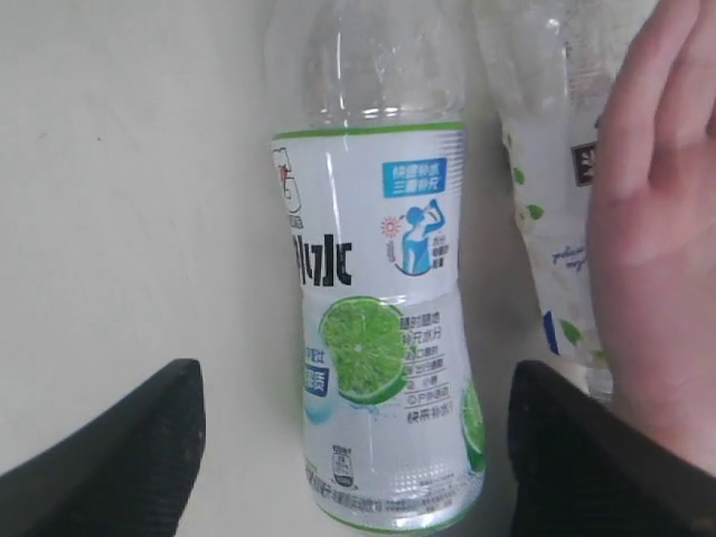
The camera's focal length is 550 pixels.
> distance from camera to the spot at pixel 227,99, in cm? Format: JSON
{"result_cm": 21.0}
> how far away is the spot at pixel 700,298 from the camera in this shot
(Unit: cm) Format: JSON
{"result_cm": 17.6}
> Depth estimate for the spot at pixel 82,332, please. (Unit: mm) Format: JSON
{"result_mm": 198}
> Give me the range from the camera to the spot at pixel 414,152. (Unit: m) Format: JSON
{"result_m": 0.170}
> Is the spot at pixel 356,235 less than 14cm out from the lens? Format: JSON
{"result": false}
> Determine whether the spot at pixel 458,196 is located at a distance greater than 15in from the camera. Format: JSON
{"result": false}
